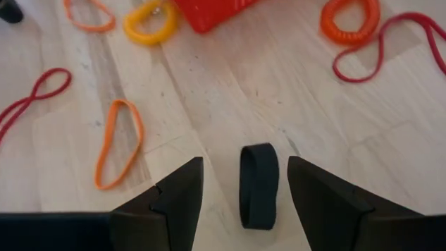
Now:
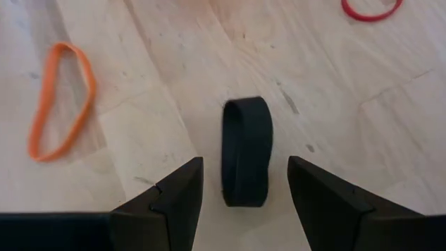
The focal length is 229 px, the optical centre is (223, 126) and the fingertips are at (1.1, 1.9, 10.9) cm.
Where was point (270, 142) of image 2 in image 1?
[276, 179]
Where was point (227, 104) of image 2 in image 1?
[243, 149]
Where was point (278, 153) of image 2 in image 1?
[284, 188]
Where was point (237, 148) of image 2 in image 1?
[251, 183]
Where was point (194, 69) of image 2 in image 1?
[217, 119]
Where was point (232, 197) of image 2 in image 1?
[247, 222]
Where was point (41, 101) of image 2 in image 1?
[104, 143]
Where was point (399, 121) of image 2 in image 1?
[382, 163]
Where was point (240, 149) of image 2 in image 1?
[254, 184]
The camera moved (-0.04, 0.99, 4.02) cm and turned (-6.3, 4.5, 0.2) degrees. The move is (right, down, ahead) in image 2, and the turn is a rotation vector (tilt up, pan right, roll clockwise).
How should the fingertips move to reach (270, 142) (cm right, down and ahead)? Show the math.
Same point in image 1: (276, 179)
Lens distortion: small
With the camera's turn undone = (276, 179) rotated by (6.3, -4.5, -0.2) degrees = (257, 152)
Parallax in x = 257 - 270 = -13 px
Pixels from centre = 257 - 223 = 34 px
Depth = (focal length × move right - pixels from centre × move ahead) / parallax = (229 × (-0.04) - 34 × 4.02) / (-13) = (-9.16 - 136.68) / (-13) = -145.84 / (-13) = 11.2 cm
Right of the camera = (x - centre x) × depth / focal length = (270 - 223) × 11.2 / 229 = 2.3 cm
Down from the camera = (y - centre y) × depth / focal length = (142 - 126) × 11.2 / 229 = 0.8 cm
Offset = (right, down, depth) - fingertips = (2.3, 0.8, 11.2) - (1.1, 1.9, 10.9) = (1.2, -1.1, 0.3) cm
Is that point where the fingertips would close? maybe
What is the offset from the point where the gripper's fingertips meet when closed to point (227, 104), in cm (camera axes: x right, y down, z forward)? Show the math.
Same point in image 1: (243, 149)
Lens distortion: small
With the camera's turn undone = (243, 149) rotated by (6.3, -4.5, -0.2) degrees = (225, 124)
Parallax in y = 124 - 104 = 20 px
Pixels from centre = 124 - 126 = -2 px
Depth = (focal length × move down - pixels from centre × move ahead) / parallax = (229 × 0.99 - (-2) × 4.02) / 20 = (226.71 - (-8.04)) / 20 = 234.75 / 20 = 11.7 cm
Right of the camera = (x - centre x) × depth / focal length = (227 - 223) × 11.7 / 229 = 0.2 cm
Down from the camera = (y - centre y) × depth / focal length = (104 - 126) × 11.7 / 229 = -1.1 cm
Offset = (right, down, depth) - fingertips = (0.2, -1.1, 11.7) - (1.1, 1.9, 10.9) = (-0.9, -3.0, 0.8) cm
Is that point where the fingertips would close? no
